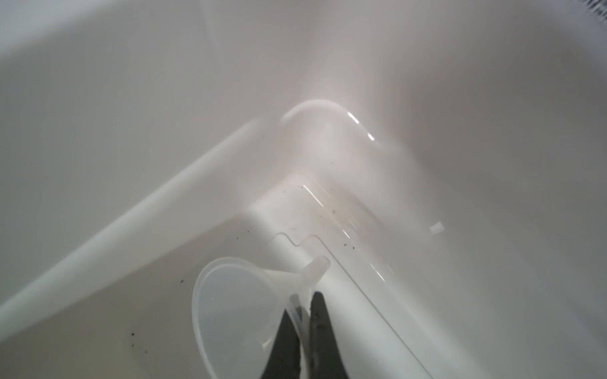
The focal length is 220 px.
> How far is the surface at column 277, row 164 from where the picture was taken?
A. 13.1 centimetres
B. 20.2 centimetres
B.
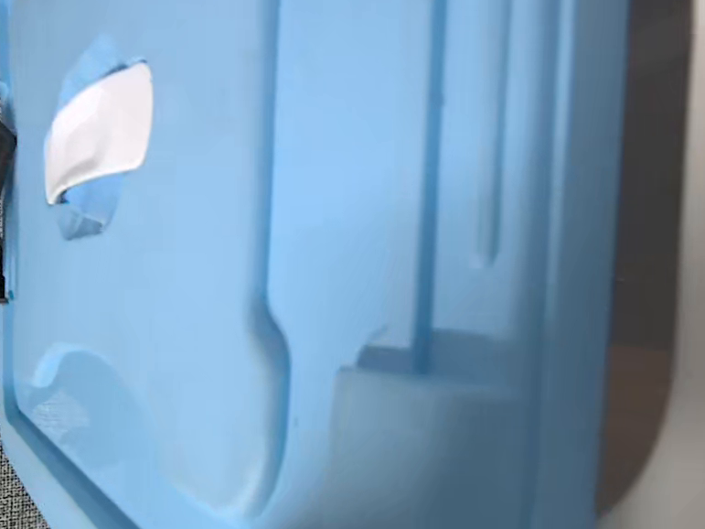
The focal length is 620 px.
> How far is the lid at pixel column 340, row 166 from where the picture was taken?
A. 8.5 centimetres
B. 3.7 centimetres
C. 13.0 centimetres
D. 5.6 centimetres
A.
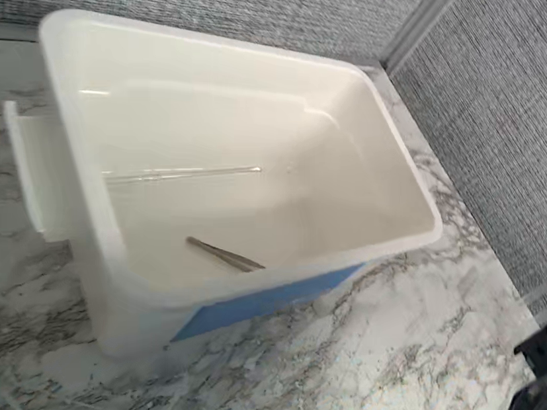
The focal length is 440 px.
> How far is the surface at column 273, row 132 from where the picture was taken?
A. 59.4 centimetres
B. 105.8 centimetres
A.
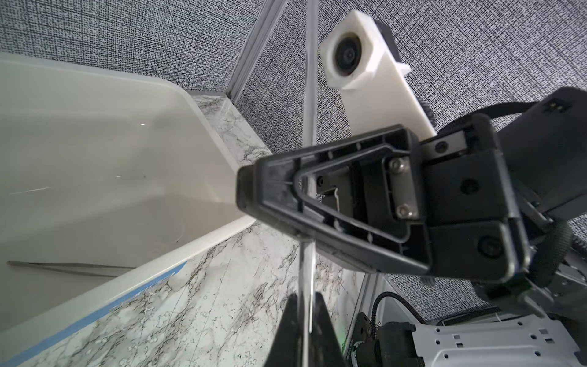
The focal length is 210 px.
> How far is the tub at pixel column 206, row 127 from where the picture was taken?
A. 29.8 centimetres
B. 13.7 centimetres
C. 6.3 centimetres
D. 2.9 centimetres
A.
